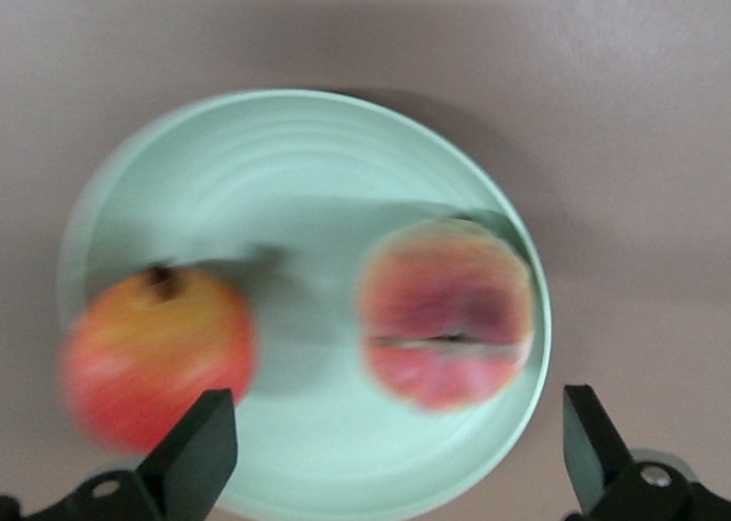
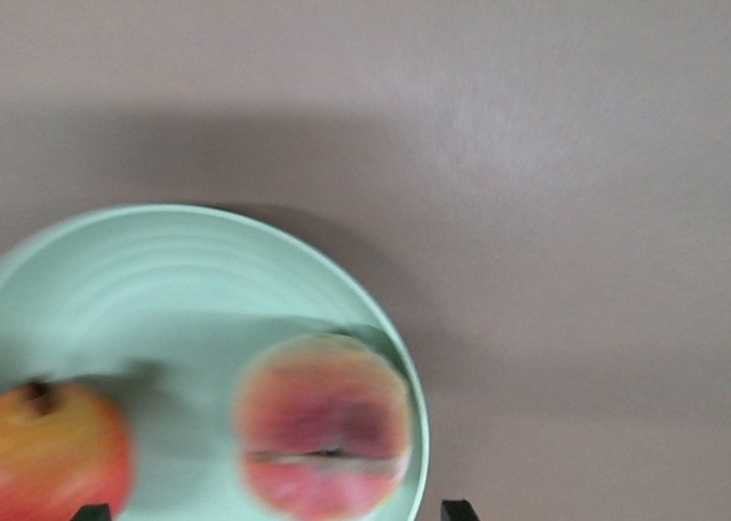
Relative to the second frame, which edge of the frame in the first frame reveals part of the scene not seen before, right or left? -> left
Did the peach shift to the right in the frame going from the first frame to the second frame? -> no
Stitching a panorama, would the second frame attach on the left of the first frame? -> no
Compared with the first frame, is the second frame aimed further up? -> yes
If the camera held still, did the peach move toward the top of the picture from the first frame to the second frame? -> no
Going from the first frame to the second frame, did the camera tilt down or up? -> up
